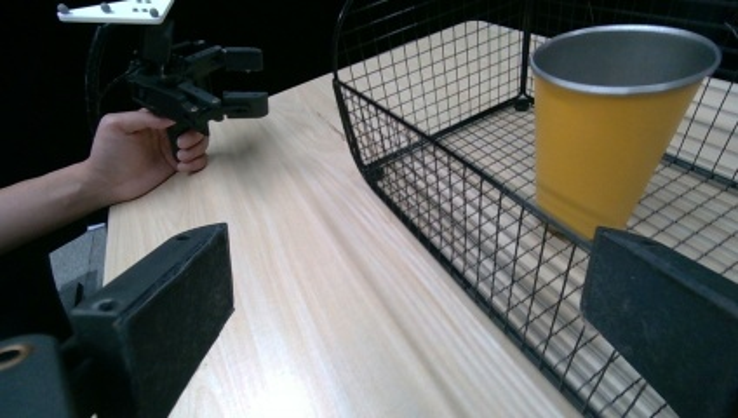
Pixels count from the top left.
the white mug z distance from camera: no white mug in view
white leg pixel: no white leg in view
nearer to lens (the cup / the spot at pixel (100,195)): the cup
